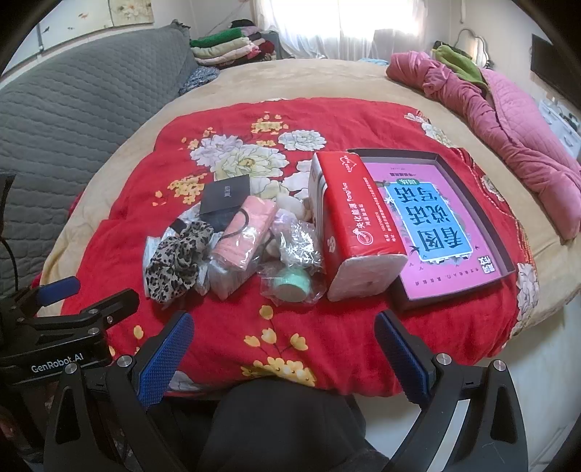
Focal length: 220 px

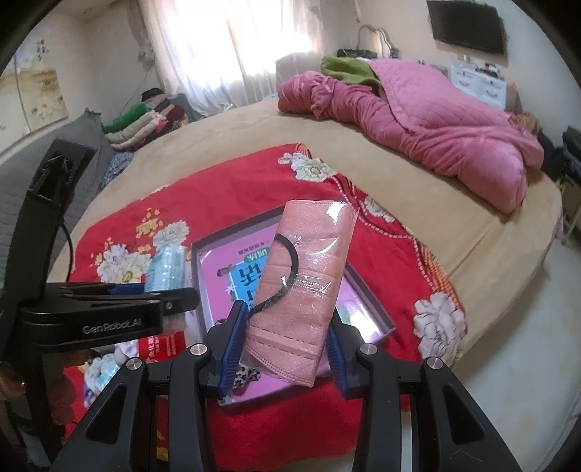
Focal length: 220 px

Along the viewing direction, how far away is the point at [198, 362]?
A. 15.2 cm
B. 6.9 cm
B

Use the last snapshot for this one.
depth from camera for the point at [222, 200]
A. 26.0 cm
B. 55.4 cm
B

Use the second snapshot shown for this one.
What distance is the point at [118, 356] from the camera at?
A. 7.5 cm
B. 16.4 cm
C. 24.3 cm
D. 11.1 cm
C

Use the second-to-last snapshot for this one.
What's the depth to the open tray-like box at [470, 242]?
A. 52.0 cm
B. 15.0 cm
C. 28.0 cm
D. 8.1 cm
C

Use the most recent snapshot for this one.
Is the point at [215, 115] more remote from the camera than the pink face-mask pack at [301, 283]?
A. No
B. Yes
B

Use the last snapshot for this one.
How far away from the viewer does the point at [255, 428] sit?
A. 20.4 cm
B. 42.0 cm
A

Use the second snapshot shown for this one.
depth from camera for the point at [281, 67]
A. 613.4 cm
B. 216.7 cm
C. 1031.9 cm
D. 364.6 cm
B

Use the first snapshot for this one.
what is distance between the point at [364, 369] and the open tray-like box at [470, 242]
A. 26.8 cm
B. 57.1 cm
A

